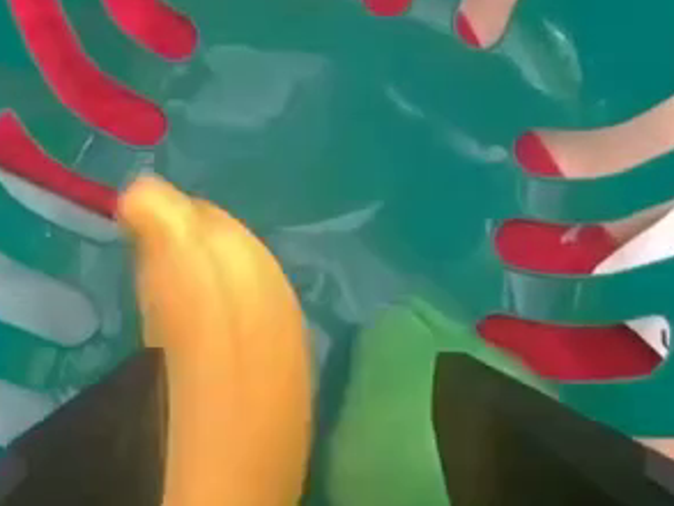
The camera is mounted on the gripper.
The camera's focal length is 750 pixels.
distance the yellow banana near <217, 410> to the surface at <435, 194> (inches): 3.8
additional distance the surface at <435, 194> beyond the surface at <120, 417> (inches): 4.7
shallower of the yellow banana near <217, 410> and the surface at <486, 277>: yellow banana near <217, 410>
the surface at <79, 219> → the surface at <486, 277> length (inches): 4.0
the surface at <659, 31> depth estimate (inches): 7.2
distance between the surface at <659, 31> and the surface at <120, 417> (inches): 6.2
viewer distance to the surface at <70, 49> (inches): 6.3
